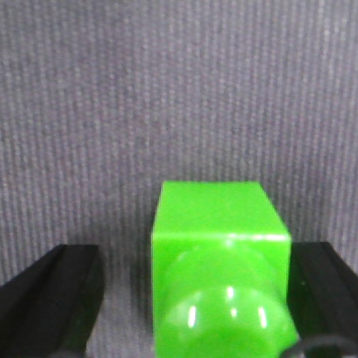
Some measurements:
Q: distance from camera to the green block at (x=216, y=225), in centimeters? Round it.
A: 9 centimeters
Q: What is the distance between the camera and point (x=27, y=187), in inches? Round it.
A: 5 inches
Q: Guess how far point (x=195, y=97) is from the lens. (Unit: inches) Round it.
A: 4 inches
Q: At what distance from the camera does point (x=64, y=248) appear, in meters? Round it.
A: 0.11 meters
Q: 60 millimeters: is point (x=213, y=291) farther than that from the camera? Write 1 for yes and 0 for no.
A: 1
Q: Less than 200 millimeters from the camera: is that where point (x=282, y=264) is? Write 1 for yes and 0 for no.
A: 1
